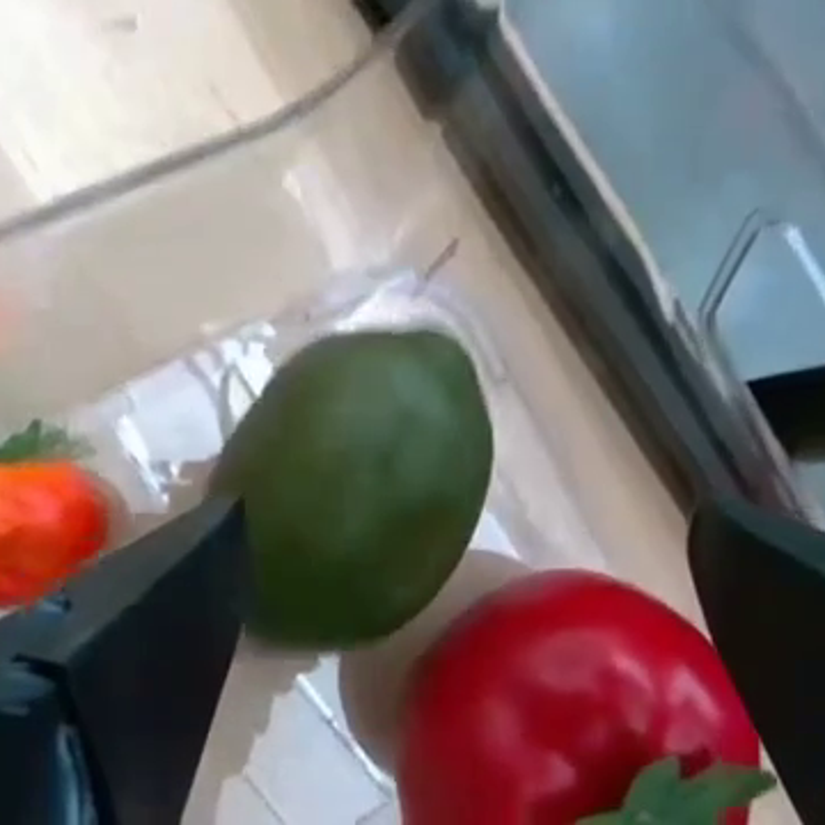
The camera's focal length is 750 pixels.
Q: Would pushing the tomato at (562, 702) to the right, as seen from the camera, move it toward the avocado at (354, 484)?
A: No.
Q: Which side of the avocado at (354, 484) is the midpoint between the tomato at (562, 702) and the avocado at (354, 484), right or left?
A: Right.
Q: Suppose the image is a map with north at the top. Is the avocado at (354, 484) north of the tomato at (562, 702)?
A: Yes.
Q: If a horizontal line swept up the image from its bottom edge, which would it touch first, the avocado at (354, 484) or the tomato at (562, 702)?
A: The tomato.
